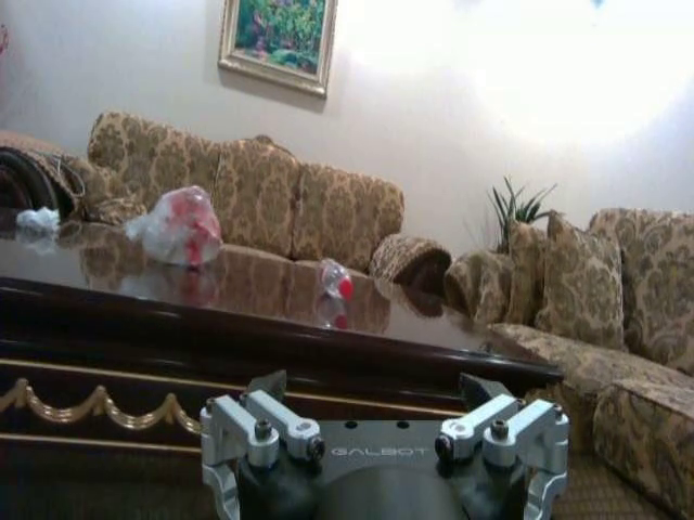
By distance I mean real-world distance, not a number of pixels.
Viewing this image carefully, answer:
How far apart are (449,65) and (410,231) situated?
3.458 ft

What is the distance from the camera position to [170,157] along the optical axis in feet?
7.277

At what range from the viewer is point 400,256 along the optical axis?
1.964 m

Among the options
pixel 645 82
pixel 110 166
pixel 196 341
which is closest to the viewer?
pixel 196 341

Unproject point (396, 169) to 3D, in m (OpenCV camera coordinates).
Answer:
(0.361, -0.569, 2.827)

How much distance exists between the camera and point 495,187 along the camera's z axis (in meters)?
2.992

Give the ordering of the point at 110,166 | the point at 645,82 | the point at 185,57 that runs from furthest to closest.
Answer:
the point at 645,82 > the point at 185,57 > the point at 110,166

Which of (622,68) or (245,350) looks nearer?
(245,350)

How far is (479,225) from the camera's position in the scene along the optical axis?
9.828 ft

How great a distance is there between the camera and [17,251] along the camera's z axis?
66.8 centimetres

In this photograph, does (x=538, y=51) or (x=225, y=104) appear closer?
(x=225, y=104)

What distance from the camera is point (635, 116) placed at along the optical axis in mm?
3216

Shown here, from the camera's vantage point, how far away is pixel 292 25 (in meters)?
2.592

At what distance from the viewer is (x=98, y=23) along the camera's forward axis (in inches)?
92.81

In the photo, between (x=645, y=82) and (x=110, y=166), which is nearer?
(x=110, y=166)

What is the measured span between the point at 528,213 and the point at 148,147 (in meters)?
2.669

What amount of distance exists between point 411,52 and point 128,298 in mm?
2701

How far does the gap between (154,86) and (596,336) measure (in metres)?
2.850

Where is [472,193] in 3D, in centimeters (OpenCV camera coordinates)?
(101.6, -44.7, 296.3)

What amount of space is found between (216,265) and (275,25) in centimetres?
212.7

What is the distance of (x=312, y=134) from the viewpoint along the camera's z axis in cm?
269.0

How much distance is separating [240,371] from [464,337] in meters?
0.504

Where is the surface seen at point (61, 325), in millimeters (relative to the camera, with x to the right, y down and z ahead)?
(-457, 73, 551)
